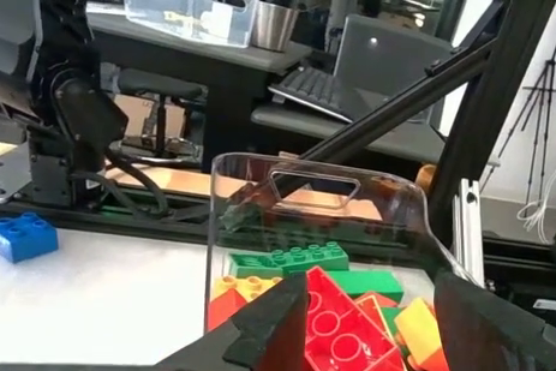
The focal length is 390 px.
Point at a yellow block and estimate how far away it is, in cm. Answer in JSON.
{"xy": [418, 336], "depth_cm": 19.0}
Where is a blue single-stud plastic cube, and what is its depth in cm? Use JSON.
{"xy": [24, 238], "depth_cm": 28.8}
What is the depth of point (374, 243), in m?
0.380
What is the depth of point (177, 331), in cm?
26.9
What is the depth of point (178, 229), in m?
0.360
